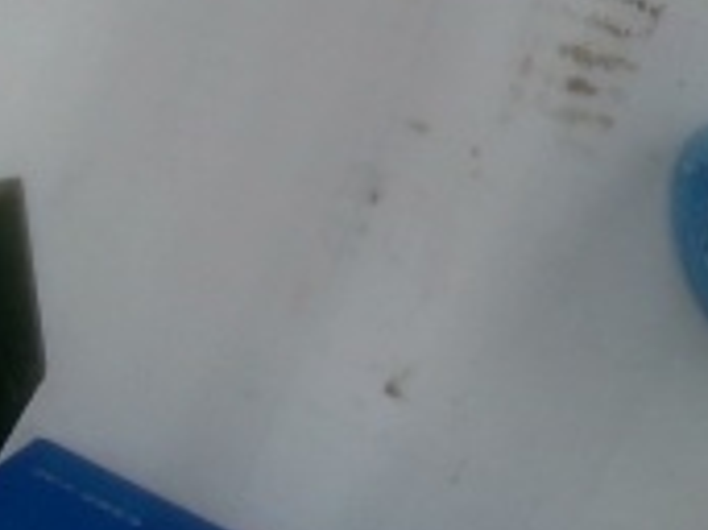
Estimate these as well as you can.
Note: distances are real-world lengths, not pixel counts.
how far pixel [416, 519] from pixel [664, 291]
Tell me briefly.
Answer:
They're about 13.1cm apart.
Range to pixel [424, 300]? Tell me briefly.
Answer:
About 34.9cm from the camera.
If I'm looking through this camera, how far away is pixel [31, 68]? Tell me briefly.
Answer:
It's 35.3cm away.
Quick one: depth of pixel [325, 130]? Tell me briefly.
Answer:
Roughly 34.2cm.
